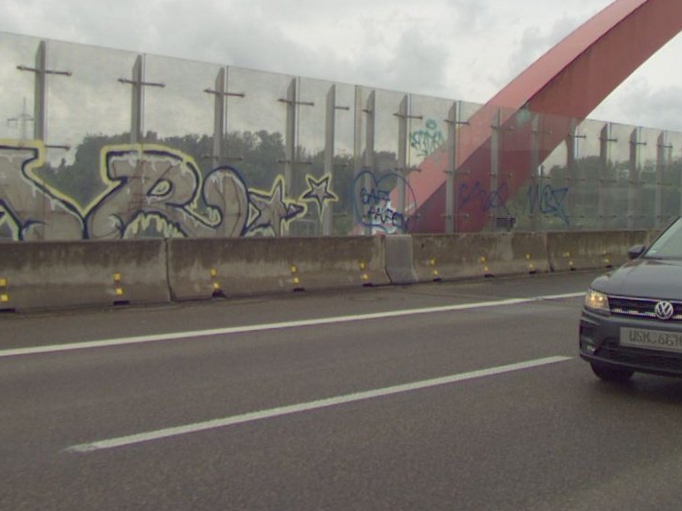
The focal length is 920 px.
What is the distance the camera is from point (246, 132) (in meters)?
17.9

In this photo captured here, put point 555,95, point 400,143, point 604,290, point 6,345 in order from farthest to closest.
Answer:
point 555,95 > point 400,143 > point 6,345 > point 604,290

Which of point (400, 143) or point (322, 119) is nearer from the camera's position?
point (322, 119)

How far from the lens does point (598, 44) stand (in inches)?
1160

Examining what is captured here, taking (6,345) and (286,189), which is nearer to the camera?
(6,345)

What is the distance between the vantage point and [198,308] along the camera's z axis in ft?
45.6

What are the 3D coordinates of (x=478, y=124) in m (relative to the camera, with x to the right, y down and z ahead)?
(3.72, -3.48, 26.04)

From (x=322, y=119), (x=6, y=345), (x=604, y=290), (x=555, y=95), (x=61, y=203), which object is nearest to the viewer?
(x=604, y=290)

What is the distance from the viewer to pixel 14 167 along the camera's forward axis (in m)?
14.2

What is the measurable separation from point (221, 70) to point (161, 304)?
511 centimetres

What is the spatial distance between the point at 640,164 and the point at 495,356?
22.6 m

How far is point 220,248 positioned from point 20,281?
3.87m

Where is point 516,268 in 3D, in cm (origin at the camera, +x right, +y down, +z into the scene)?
(413, 28, 2295)

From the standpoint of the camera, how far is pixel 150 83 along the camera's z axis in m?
16.0

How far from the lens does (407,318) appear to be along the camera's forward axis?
13.2 meters

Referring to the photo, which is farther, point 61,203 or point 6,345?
point 61,203

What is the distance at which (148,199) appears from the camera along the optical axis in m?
16.2

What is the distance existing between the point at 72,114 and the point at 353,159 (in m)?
7.06

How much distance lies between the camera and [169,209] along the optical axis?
652 inches

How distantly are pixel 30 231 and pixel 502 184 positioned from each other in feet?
45.8

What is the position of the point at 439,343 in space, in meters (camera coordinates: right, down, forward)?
(1.08, 0.95, 10.69)

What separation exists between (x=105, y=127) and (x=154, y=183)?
1482 millimetres

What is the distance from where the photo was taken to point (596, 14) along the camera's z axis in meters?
31.8
